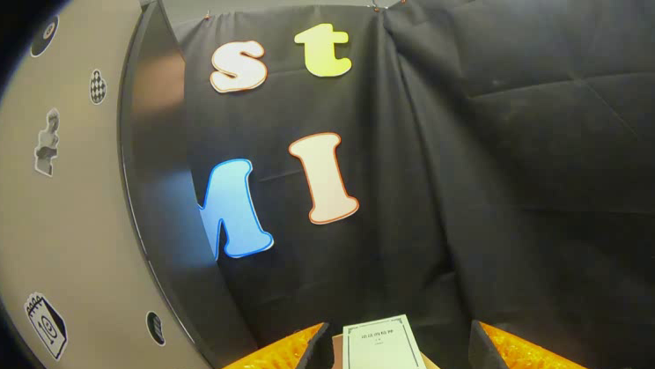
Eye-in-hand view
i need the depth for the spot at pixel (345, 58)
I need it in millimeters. 924 mm
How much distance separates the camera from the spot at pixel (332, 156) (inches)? 33.8 in
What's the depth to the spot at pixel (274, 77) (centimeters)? 83.8 cm
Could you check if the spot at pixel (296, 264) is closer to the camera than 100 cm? yes
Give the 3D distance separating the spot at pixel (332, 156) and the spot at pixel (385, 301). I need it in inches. 22.6 in
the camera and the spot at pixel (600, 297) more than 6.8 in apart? yes
